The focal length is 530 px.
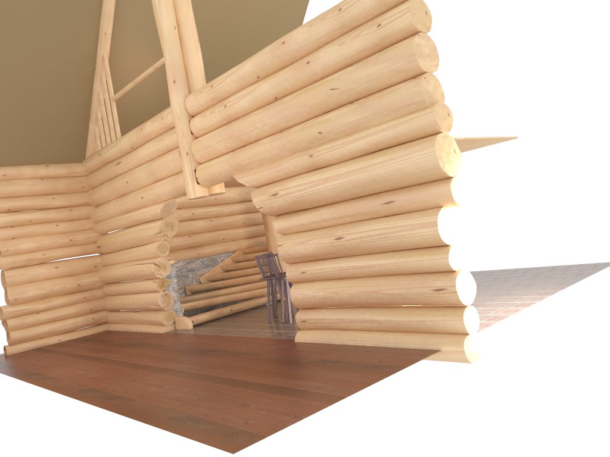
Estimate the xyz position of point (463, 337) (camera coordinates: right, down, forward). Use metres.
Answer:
(1.78, 1.23, 5.96)

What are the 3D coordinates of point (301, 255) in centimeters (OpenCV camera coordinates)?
(-6, 40, 781)

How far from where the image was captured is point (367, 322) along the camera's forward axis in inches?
276

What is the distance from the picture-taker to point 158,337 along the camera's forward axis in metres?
10.8

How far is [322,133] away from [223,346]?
3.87 m

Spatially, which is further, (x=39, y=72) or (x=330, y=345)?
(x=39, y=72)

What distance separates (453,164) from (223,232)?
8.98m

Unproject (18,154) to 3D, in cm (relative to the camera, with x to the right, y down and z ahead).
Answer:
(-682, -177, 1258)

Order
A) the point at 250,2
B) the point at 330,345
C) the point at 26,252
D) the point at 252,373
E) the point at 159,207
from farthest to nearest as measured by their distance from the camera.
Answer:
the point at 250,2, the point at 26,252, the point at 159,207, the point at 330,345, the point at 252,373

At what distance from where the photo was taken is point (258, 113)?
8.16 metres

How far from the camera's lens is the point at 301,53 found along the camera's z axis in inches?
295

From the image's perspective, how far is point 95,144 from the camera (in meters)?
13.5

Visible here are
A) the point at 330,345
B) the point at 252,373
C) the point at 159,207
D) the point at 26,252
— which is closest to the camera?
the point at 252,373

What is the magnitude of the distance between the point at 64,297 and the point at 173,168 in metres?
5.22

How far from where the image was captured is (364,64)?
6.55m

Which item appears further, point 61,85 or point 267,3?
point 267,3

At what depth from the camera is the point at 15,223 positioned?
12.5 m

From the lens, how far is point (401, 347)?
6535 millimetres

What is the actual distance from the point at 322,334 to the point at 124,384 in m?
2.81

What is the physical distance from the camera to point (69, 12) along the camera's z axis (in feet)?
38.0

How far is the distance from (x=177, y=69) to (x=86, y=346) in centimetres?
622

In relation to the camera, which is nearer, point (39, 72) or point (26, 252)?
point (39, 72)

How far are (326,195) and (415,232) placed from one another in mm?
1535
